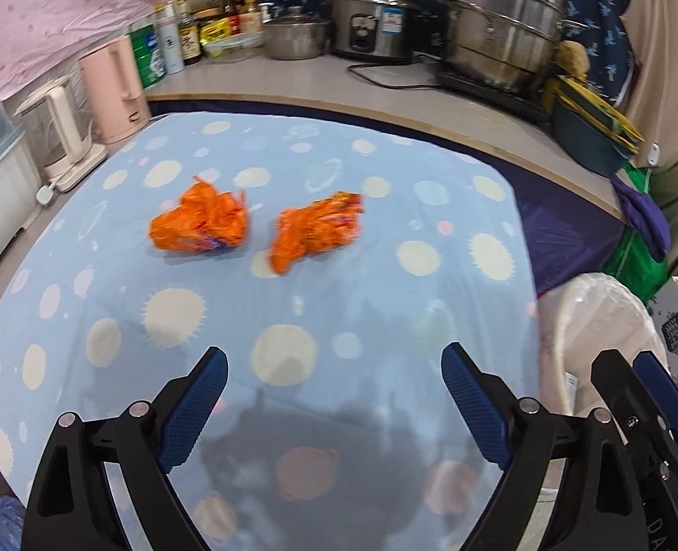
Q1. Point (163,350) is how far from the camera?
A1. 21.2 centimeters.

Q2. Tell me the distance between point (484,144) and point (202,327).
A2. 46.5 centimeters.

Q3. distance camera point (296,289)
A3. 25.8 centimeters.

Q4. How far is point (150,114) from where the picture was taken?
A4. 52.9 centimeters.

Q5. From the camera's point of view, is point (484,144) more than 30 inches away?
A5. No.

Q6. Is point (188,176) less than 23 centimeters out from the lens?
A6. No.

